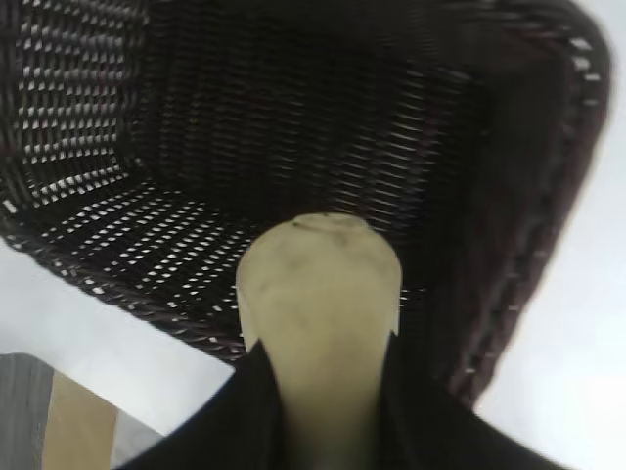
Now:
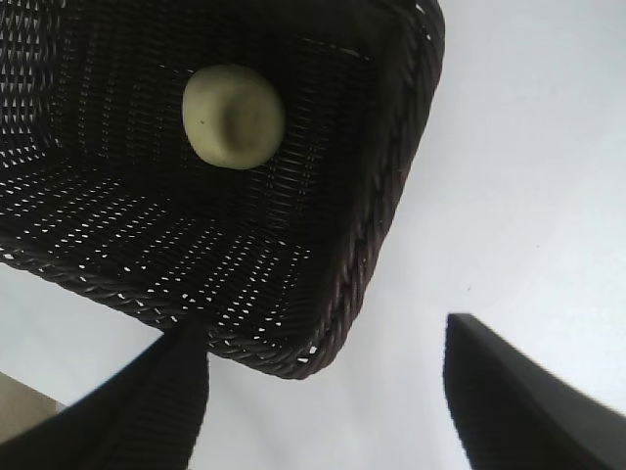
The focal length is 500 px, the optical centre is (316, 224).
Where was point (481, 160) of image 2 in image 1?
out of view
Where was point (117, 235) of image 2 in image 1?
[204, 268]
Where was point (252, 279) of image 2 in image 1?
hidden
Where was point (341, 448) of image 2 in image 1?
out of view
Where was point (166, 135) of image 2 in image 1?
[252, 159]
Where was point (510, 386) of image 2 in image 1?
on the gripper
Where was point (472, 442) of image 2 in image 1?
on the gripper
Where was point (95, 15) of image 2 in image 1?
[181, 32]
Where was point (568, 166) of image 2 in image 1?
out of view
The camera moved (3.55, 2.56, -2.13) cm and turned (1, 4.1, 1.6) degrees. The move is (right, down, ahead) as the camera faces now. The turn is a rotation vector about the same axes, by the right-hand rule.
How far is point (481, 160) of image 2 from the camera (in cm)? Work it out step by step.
In image 1: out of view, so can't triangulate
Depth ≈ 30.3 cm
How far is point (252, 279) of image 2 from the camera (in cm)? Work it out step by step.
In image 1: hidden, so can't triangulate
Depth ≈ 29.3 cm
